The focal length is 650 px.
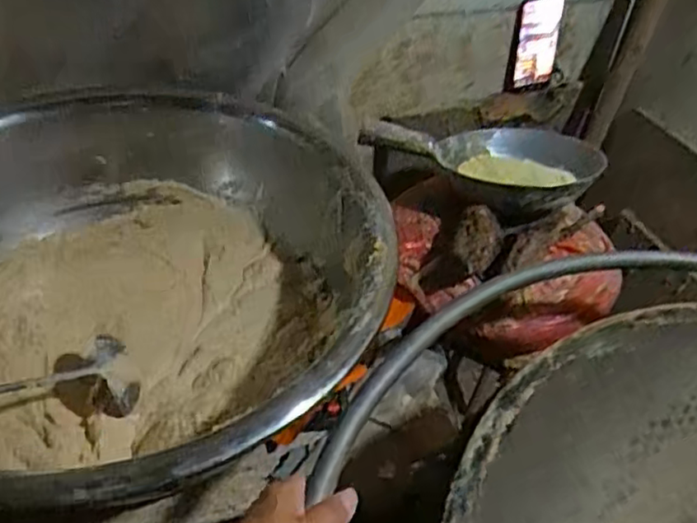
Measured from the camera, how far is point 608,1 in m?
1.116

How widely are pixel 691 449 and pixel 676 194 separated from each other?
0.721m

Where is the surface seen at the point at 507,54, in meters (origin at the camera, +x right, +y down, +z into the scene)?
(0.269, -0.349, 1.093)

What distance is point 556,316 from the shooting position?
31.78 inches

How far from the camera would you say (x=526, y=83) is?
3.752 feet

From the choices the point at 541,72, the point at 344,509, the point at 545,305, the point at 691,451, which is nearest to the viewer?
the point at 344,509

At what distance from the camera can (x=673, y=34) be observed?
110.1 cm

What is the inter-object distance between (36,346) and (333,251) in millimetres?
370

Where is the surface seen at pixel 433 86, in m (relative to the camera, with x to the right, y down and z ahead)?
(0.145, -0.299, 1.099)

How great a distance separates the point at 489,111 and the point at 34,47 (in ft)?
2.388

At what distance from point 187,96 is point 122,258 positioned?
0.229m

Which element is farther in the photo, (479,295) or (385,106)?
(385,106)

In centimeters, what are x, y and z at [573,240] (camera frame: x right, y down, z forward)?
(29.2, -2.8, 85.4)

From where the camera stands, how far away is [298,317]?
775 mm

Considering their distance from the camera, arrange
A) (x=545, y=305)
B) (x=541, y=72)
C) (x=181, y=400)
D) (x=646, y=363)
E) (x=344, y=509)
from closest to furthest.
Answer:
(x=344, y=509)
(x=646, y=363)
(x=181, y=400)
(x=545, y=305)
(x=541, y=72)

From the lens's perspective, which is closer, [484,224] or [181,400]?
[181,400]

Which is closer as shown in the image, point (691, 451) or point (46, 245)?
point (691, 451)

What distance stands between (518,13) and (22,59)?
2.474 feet

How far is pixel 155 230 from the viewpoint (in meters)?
0.888

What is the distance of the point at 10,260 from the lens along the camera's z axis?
0.815 m

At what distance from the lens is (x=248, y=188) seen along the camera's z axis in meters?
0.918

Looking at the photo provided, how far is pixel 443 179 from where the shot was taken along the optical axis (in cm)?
90.6

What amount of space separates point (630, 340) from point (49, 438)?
0.555 metres
